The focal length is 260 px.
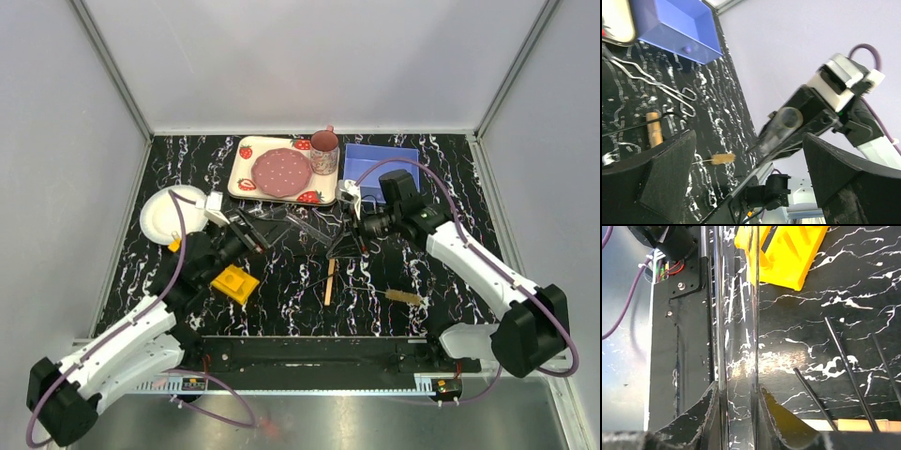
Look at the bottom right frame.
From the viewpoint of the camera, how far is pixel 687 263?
1.605 feet

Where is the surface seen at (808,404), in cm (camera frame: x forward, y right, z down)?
(32.8, 7.3, 8.5)

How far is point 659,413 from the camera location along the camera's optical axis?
0.408 meters

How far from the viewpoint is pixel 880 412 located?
0.295 meters

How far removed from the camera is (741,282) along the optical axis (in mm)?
106

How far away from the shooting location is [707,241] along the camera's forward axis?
50.0cm

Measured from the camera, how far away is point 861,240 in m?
0.378

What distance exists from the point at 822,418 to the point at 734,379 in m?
0.238

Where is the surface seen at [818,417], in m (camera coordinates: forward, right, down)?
(0.318, 0.083, 0.100)

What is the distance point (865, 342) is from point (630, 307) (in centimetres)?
44.5

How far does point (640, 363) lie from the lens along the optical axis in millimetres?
462

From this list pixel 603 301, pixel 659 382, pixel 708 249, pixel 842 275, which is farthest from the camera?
pixel 603 301

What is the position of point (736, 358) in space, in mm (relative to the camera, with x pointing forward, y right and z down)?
(111, -7, 9)

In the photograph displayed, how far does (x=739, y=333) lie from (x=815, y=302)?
0.285 m

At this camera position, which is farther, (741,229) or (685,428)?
(741,229)

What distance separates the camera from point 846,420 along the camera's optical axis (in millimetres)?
295

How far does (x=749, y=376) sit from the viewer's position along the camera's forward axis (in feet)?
0.374

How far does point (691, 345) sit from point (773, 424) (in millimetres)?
364

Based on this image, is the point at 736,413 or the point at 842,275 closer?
the point at 736,413

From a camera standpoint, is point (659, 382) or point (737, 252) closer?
point (737, 252)

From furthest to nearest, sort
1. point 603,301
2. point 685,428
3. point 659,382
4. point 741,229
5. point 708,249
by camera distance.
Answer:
point 603,301 → point 708,249 → point 659,382 → point 741,229 → point 685,428

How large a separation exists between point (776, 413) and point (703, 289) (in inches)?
15.57

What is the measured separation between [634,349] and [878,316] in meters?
0.412
